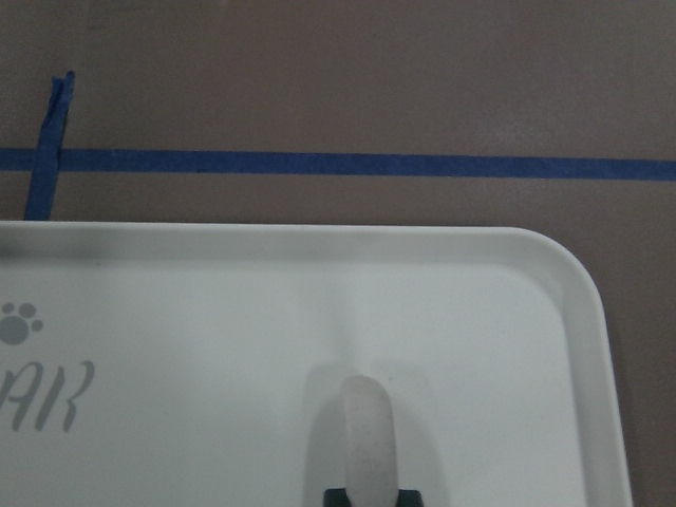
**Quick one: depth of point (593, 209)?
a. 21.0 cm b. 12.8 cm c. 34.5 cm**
a.

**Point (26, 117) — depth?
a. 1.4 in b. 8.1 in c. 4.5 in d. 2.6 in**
b.

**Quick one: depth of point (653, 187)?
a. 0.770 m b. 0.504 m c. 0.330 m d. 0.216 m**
d.

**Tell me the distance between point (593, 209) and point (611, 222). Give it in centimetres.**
0.9 cm.

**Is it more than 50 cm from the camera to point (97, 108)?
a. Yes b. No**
b.

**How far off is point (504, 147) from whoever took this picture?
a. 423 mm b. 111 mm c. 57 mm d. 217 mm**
d.

